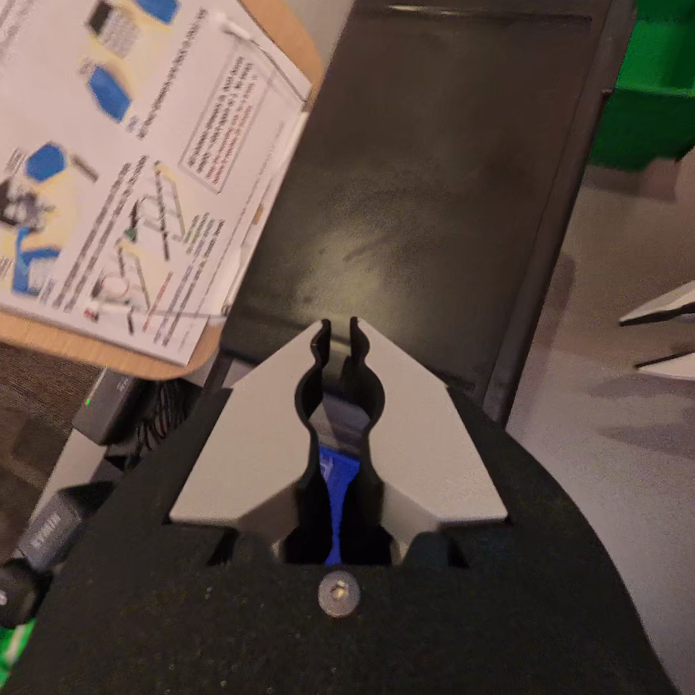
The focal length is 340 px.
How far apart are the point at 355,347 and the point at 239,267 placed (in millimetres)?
209

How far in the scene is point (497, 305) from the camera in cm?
16.8

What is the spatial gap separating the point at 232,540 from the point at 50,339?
248 mm

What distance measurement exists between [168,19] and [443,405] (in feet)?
1.07

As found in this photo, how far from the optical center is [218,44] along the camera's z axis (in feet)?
0.88

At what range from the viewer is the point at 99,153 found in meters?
0.23

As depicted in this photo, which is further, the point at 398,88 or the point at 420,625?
the point at 398,88

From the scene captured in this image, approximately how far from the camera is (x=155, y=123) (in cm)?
24.8

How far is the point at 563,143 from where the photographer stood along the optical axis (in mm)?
177

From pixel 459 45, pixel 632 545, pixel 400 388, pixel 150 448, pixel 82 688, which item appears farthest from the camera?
pixel 150 448

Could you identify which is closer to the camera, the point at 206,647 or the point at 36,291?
the point at 206,647

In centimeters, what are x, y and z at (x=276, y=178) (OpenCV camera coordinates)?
(-6.5, -15.3, 31.4)

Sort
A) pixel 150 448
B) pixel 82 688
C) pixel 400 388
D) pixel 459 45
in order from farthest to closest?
pixel 150 448 → pixel 459 45 → pixel 400 388 → pixel 82 688

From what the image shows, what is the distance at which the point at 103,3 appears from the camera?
0.719 feet

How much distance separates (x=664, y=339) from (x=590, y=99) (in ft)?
0.91

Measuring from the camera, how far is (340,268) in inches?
7.44

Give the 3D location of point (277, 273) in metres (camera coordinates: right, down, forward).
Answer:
(-0.040, -0.042, 0.197)

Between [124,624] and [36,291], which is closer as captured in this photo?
[124,624]

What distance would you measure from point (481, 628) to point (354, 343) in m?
0.10

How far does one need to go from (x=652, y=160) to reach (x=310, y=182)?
37.9 centimetres

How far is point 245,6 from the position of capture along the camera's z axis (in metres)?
0.28

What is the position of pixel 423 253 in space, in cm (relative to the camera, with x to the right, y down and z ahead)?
(4.0, -4.9, 18.1)

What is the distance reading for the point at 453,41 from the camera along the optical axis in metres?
0.20
